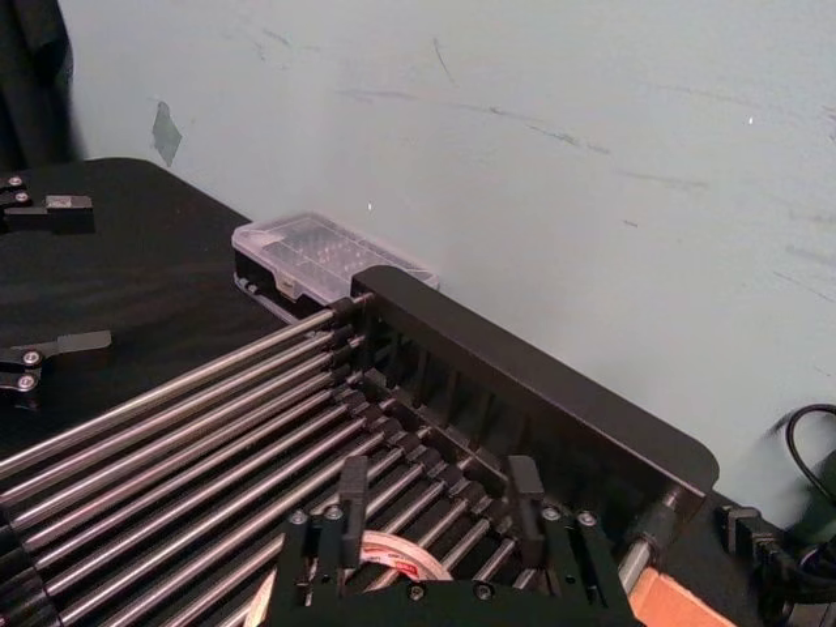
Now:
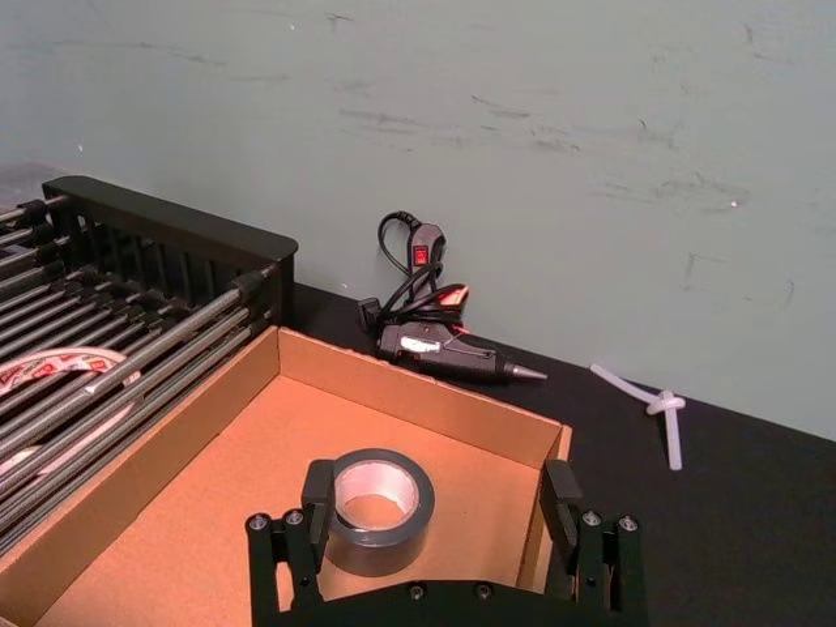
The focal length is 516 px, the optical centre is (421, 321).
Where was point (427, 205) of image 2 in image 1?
out of view
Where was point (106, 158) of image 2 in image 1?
[395, 224]
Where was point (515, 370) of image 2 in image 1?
out of view
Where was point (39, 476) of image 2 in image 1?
out of view
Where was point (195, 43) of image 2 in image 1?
[568, 119]
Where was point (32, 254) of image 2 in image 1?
[325, 360]
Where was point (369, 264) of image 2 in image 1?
[740, 447]
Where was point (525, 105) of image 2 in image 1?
out of view
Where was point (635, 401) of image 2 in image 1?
out of view
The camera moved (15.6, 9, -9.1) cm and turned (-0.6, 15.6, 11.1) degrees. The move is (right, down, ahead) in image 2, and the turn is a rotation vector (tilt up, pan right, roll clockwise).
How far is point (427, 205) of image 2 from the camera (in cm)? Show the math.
In image 1: out of view, so can't triangulate
Depth ~ 38.7 cm
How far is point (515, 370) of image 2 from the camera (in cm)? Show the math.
In image 1: out of view, so can't triangulate
Depth ~ 37.3 cm
